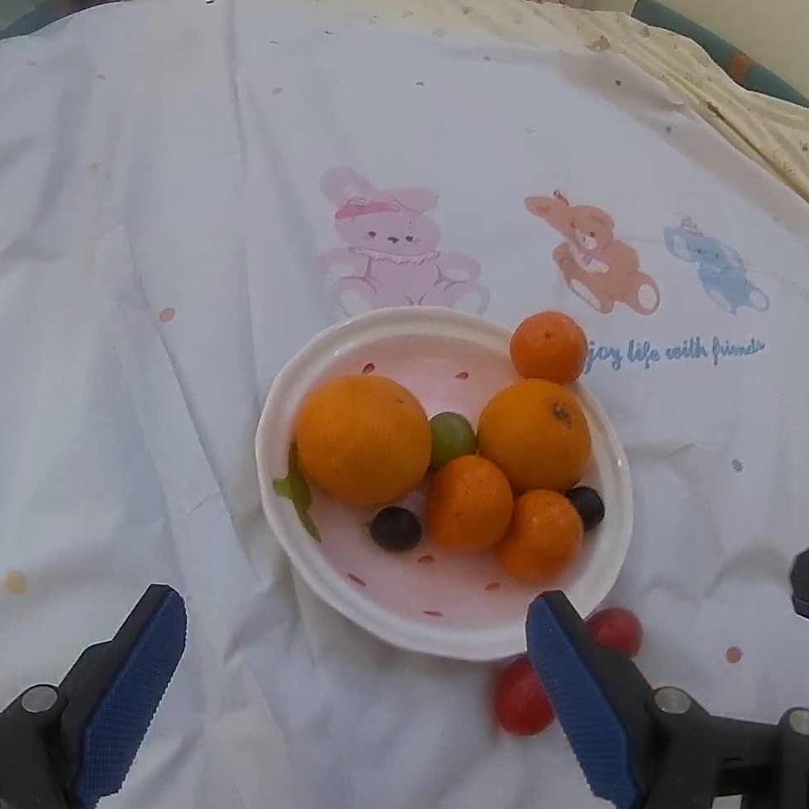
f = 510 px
the pink-white plate located at (423, 599) z distance from camera: 9 inches
